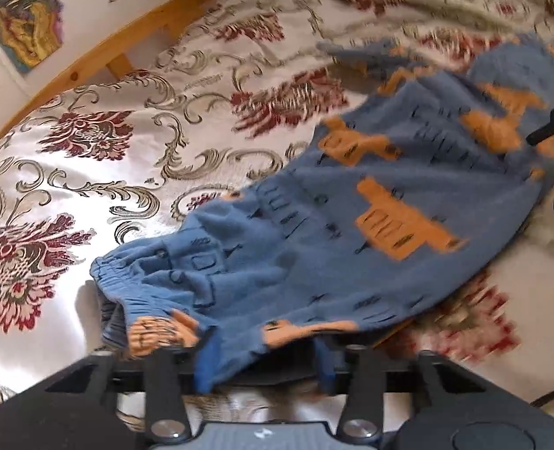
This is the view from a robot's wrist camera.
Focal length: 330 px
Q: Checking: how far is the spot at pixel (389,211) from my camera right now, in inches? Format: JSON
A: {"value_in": 9.2}
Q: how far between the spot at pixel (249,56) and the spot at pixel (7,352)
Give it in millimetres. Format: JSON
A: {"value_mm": 575}
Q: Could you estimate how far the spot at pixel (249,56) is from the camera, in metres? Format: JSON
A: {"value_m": 0.548}
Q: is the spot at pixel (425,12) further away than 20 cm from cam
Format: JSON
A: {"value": true}
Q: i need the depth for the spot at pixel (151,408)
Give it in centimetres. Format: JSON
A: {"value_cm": 6.0}
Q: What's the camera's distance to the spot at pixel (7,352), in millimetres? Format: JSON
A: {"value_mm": 155}
